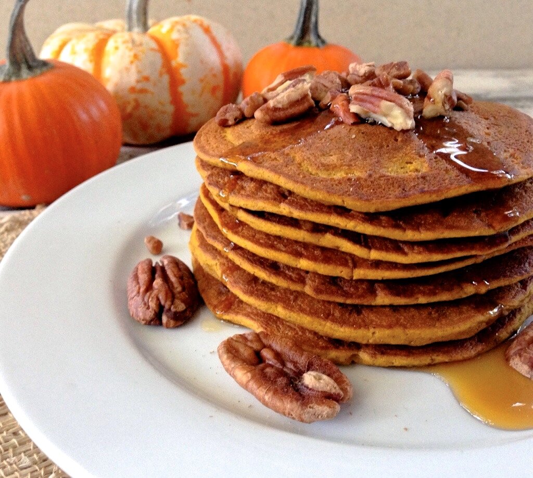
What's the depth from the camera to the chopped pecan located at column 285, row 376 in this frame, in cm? 20.1 centimetres
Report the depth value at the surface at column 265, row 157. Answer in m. 0.212 metres
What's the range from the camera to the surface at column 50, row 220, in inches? 10.2 inches
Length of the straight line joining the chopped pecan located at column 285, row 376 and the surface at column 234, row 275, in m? 0.034 metres
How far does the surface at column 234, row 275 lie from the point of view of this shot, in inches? 8.8 inches
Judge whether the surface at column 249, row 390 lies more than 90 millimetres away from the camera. Yes
